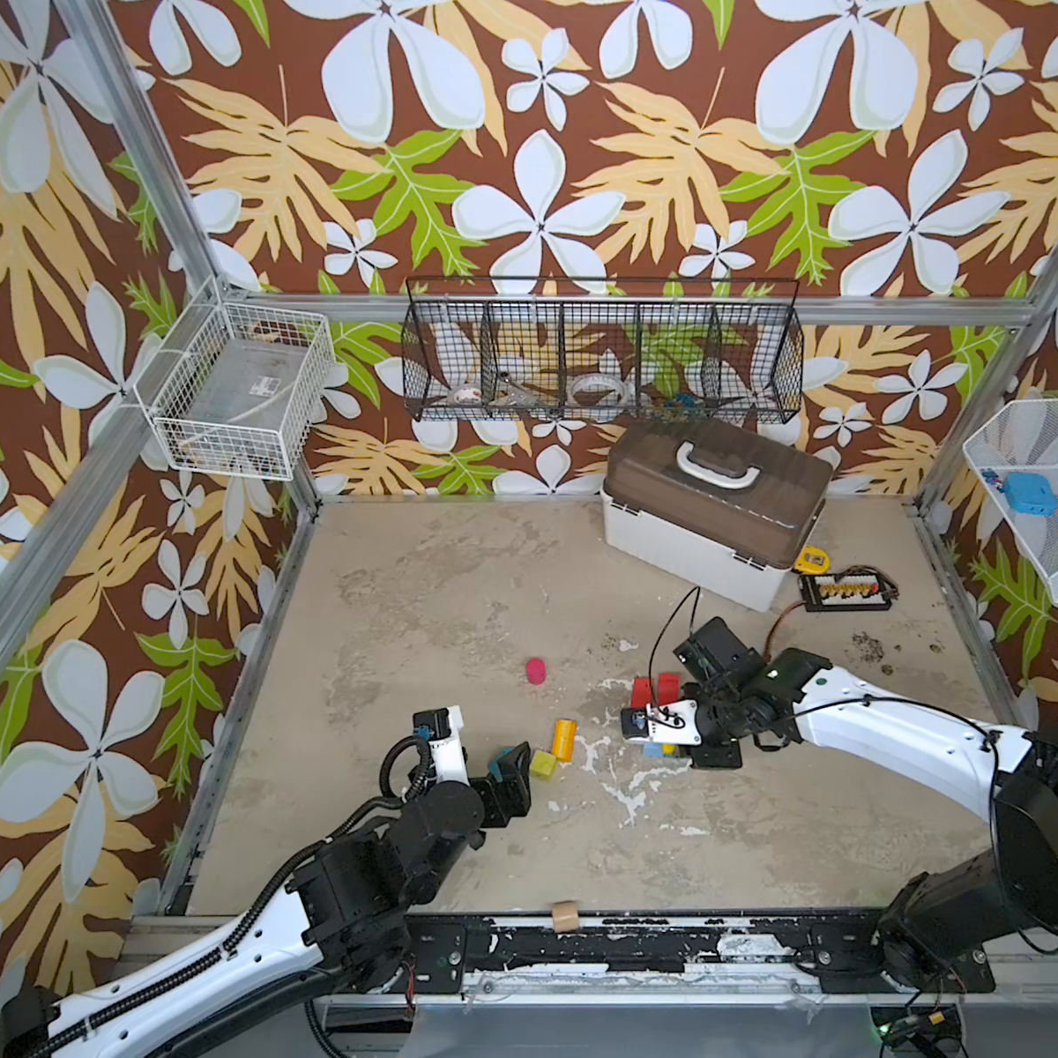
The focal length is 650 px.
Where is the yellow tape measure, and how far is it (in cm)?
(811, 561), 111.2 cm
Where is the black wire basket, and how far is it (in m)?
(489, 350), 0.990 m
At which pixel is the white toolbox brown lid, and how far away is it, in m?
(715, 502), 0.959 m
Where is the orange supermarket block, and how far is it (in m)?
(566, 732), 0.926 m
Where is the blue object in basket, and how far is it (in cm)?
(1030, 493), 87.2 cm
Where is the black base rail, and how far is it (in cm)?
(587, 951), 76.4 cm
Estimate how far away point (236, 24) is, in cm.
70.5
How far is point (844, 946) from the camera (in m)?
0.761
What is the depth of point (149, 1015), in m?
0.483
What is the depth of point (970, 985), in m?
0.738
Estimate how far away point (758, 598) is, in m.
1.056
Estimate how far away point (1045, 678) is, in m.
0.945
